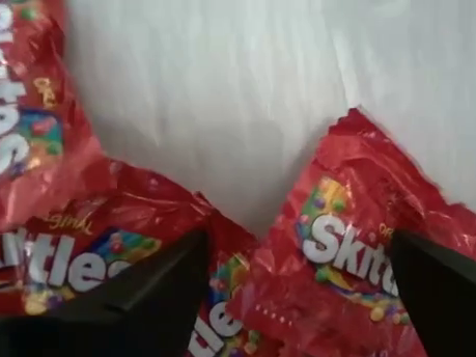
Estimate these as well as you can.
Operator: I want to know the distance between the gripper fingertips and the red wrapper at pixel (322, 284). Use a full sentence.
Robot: The distance separating the red wrapper at pixel (322, 284) from the fingertips is 1.5 cm.
